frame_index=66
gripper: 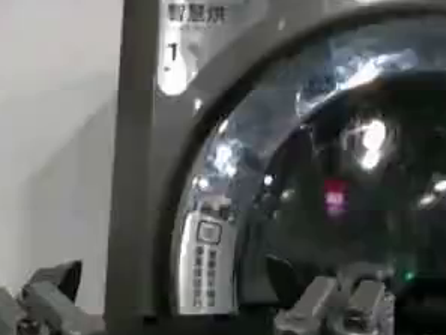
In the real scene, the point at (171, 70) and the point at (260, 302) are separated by 10.9 in, point to point.
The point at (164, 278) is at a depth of 21.6 in.
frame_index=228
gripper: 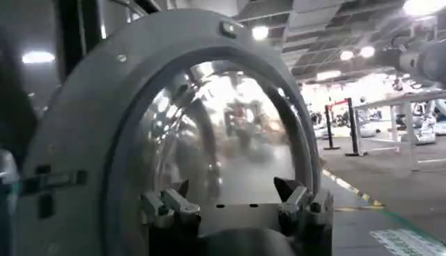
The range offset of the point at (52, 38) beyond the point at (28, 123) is 1.8 in.
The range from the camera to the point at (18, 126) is 8.5 in.
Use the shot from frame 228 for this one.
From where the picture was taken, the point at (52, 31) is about 10.7 in away.
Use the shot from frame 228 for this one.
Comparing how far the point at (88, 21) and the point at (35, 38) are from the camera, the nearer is the point at (35, 38).
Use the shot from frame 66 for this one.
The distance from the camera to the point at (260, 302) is 21.8 in.
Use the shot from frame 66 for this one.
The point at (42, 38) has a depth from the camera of 51.8 in.
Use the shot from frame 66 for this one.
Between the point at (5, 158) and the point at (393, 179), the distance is 41.0 in.
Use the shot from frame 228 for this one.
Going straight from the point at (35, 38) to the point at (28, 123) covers 3.8 in.
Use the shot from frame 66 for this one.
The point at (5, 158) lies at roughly 50.7 in from the camera.
